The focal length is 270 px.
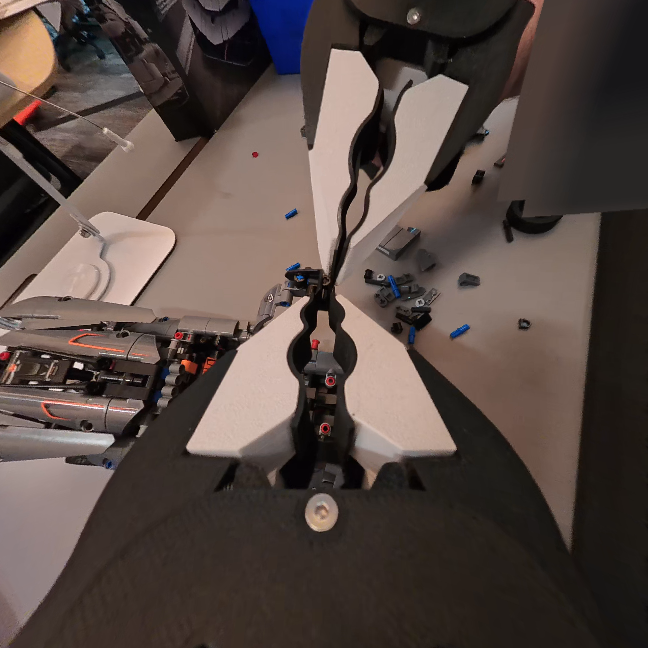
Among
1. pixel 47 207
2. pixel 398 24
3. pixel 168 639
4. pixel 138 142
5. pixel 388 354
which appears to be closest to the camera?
pixel 168 639

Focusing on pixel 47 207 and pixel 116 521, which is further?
pixel 47 207

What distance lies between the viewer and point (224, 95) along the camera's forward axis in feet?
1.372

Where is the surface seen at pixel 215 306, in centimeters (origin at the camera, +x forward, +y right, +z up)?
(28.8, -11.5, 1.8)

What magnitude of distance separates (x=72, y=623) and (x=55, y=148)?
3.151 m

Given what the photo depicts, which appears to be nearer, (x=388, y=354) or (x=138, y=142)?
(x=388, y=354)

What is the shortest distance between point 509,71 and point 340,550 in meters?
0.174

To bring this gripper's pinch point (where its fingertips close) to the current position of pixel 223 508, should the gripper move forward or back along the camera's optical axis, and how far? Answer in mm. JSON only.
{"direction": "back", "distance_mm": 102}

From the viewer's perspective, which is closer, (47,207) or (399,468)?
(399,468)

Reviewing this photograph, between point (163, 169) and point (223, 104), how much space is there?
5.42 inches

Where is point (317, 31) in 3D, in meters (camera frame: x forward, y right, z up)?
(0.120, -0.003, 0.129)

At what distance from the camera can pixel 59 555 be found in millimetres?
216

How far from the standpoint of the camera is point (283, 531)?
4.7 centimetres

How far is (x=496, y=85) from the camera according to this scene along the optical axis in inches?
4.48

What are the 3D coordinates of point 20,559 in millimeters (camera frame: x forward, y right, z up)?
(220, -246, -190)

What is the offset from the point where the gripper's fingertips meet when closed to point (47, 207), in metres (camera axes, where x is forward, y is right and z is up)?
(0.812, -0.981, 0.398)

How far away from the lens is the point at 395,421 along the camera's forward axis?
0.070 metres

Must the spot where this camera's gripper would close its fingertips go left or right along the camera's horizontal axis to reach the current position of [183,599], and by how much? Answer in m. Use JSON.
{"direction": "left", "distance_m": 0.021}

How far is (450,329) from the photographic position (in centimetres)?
23.4

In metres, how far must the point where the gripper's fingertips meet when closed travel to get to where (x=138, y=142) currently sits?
0.520

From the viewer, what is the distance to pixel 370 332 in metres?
0.103

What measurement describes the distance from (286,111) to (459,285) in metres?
0.378

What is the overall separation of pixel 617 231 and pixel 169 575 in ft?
1.148

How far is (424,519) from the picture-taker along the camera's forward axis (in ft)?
0.158

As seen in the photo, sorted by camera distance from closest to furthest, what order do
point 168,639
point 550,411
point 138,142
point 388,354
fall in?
point 168,639, point 388,354, point 550,411, point 138,142

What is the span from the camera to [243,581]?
41mm

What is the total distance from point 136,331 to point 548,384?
1.044 ft
